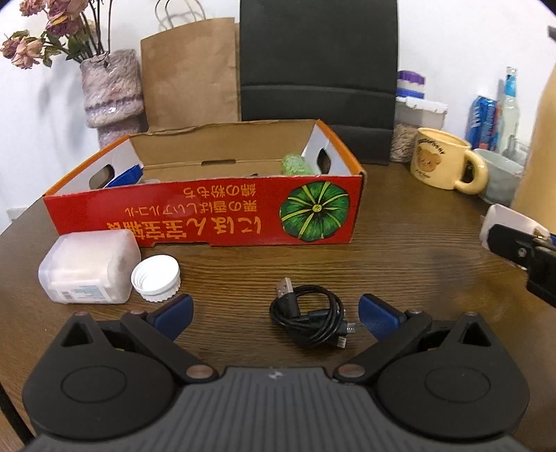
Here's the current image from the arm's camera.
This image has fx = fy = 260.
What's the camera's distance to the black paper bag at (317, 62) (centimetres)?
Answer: 33 cm
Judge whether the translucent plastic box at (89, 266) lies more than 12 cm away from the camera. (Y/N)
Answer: Y
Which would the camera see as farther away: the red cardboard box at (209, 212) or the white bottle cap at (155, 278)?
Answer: the red cardboard box
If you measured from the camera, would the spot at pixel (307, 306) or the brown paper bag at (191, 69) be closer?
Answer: the spot at pixel (307, 306)
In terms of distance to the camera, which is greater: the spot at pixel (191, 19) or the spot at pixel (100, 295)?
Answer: the spot at pixel (191, 19)
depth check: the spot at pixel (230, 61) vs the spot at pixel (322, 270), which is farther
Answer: the spot at pixel (230, 61)
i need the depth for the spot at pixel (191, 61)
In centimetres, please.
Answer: 38 cm
